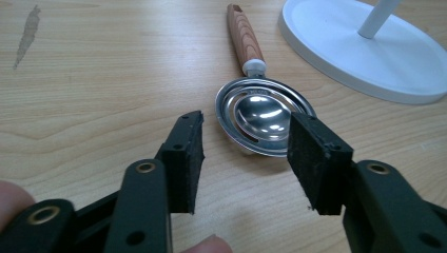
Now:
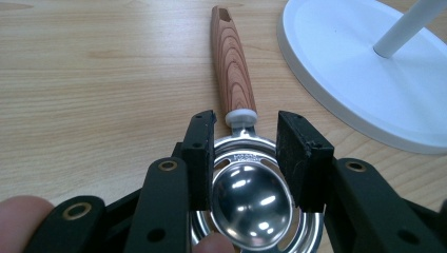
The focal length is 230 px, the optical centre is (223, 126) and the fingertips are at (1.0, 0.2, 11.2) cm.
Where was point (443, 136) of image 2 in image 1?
[418, 89]
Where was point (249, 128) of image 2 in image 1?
[261, 75]
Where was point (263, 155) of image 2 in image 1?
[273, 91]
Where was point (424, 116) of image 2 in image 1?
[402, 77]
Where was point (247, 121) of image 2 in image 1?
[259, 70]
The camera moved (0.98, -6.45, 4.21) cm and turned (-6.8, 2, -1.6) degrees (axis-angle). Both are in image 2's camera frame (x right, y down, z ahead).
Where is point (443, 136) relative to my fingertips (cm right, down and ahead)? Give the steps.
Match in image 1: (418, 89)
Lens distortion: small
Without the rotation = (418, 89) rotated by (6.8, -2, 1.6) degrees = (410, 67)
Disparity in y = 67 − 136 = -69 px
Pixels from centre = 67 − 126 = -59 px
Depth = (focal length × move down − pixels from centre × move ahead) ÷ disparity = (230 × (-6.45) − (-59) × 4.21) ÷ (-69) = (-1483.5 − (-248.39)) ÷ (-69) = -1235.11 ÷ (-69) = 17.9 cm
Right of the camera ≈ 17.3 cm
Down from the camera ≈ 0.8 cm
From the fingertips = (right, down, depth) − fingertips = (17.3, 0.8, 17.9) − (1.0, 0.2, 11.2) = (16.3, 0.6, 6.7) cm
Between the fingers? no
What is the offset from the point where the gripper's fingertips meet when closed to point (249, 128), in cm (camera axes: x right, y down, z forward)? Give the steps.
Match in image 1: (261, 75)
Lens distortion: small
Without the rotation = (261, 75) rotated by (6.8, -2, 1.6) degrees = (256, 47)
Disparity in y = 47 − 128 = -81 px
Pixels from centre = 47 − 126 = -79 px
Depth = (focal length × move down − pixels from centre × move ahead) ÷ disparity = (230 × (-6.45) − (-79) × 4.21) ÷ (-81) = (-1483.5 − (-332.59)) ÷ (-81) = -1150.91 ÷ (-81) = 14.2 cm
Right of the camera = (x − centre x) × depth ÷ focal length = (249 − 223) × 14.2 ÷ 230 = 1.6 cm
Down from the camera = (y − centre y) × depth ÷ focal length = (128 − 126) × 14.2 ÷ 230 = 0.1 cm
From the fingertips = (right, down, depth) − fingertips = (1.6, 0.1, 14.2) − (1.0, 0.2, 11.2) = (0.6, -0.1, 3.0) cm
Between the fingers? no
